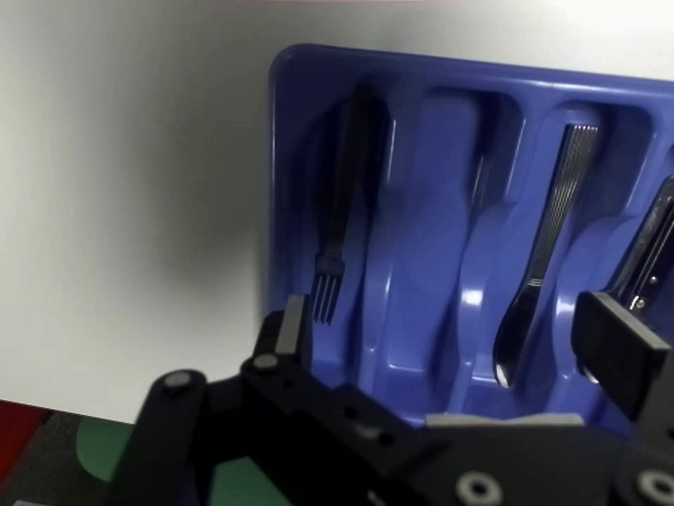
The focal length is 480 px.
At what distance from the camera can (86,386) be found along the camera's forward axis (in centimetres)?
44.5

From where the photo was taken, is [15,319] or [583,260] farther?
[15,319]

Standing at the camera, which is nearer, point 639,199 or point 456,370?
point 639,199

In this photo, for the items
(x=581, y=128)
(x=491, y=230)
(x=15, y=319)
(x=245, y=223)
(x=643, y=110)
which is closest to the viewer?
(x=643, y=110)

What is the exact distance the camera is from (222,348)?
403 mm

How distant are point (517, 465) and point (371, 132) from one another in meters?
0.227

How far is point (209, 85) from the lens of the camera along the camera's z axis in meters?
0.303

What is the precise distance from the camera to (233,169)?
0.327 metres

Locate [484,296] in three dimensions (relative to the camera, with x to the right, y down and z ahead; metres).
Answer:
(0.107, 0.032, 0.345)

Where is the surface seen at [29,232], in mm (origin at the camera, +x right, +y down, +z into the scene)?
(-234, -16, 371)

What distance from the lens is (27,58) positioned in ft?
1.020

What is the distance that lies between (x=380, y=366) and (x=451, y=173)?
16.3 cm

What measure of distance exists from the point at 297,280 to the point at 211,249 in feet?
0.228

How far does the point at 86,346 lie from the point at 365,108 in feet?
1.069

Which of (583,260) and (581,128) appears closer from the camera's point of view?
(581,128)

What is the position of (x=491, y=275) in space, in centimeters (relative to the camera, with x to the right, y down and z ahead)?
(10.9, 1.6, 33.7)

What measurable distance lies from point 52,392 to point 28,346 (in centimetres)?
5.5

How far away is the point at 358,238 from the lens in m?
0.330

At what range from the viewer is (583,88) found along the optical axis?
0.768 ft

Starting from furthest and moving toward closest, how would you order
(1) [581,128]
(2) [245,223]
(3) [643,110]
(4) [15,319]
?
(4) [15,319], (2) [245,223], (1) [581,128], (3) [643,110]

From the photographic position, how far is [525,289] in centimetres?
33.7

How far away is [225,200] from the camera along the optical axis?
33.9 centimetres

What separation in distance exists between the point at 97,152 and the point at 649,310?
394mm
